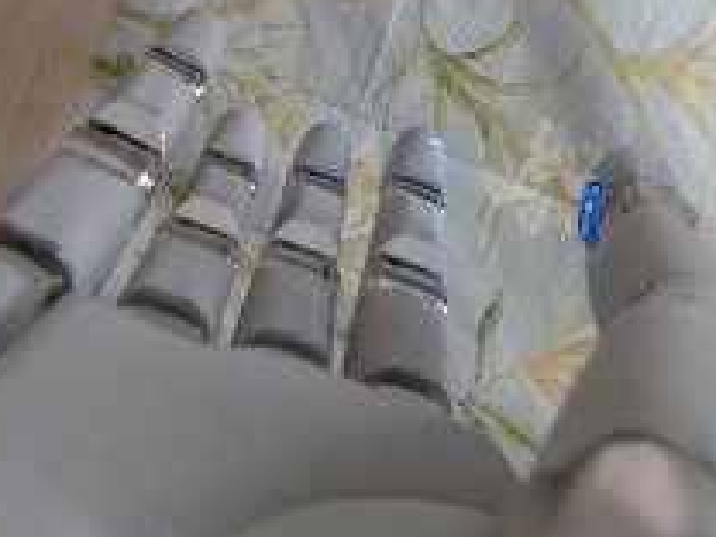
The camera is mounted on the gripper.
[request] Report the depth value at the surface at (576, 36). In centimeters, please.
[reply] 50.7cm
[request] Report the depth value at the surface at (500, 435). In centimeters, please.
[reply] 55.5cm
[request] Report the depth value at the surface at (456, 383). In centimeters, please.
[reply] 54.5cm
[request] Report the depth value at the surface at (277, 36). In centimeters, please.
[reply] 49.6cm
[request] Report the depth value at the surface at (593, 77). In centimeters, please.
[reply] 51.3cm
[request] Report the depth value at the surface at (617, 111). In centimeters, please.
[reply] 51.7cm
